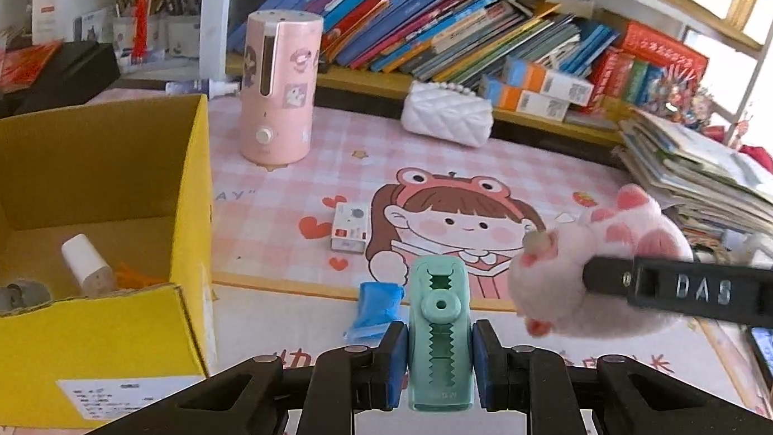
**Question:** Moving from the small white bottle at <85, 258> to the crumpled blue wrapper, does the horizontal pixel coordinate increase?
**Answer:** yes

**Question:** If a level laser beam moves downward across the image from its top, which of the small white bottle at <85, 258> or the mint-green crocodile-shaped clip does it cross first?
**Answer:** the small white bottle

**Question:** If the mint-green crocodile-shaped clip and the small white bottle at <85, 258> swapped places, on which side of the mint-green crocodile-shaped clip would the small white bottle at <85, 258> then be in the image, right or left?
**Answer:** right

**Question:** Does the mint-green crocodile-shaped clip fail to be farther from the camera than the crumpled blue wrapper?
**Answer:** yes

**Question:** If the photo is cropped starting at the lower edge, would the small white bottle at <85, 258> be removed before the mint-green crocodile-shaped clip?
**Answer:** no

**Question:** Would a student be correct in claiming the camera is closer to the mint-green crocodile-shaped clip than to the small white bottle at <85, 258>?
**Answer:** yes

